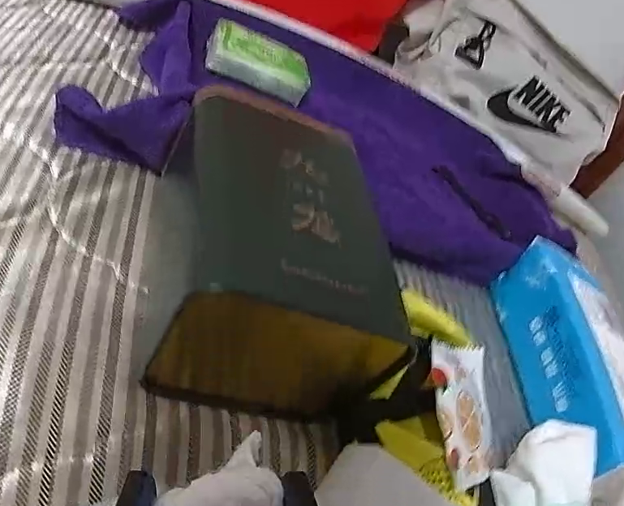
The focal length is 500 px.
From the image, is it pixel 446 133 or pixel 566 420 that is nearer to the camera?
pixel 566 420

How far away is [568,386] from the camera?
0.26 m

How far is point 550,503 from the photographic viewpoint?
0.601 ft

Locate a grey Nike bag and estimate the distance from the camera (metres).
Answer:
(506, 65), 0.512 metres

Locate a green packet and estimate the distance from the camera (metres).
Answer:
(260, 56), 0.336 metres

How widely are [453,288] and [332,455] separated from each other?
17.1 centimetres

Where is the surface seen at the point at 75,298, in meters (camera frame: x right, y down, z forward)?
(-0.088, 0.015, 0.172)

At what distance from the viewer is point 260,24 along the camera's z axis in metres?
0.38

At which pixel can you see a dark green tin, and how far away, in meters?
(280,234), 0.153 meters

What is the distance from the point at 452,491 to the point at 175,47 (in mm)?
275

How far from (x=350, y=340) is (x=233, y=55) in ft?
0.82

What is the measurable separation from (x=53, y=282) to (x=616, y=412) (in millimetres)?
287

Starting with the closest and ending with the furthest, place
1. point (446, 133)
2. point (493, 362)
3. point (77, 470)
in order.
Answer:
point (77, 470) → point (493, 362) → point (446, 133)

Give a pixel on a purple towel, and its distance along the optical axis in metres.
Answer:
[418, 144], 0.444 metres

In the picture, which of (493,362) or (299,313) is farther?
(493,362)

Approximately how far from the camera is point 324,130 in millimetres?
224

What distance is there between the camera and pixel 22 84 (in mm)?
243

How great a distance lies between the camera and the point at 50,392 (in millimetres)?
142

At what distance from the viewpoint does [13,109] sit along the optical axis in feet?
0.74

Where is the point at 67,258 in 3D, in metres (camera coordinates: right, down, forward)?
(-0.097, -0.001, 0.183)

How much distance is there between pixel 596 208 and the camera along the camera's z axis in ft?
2.59
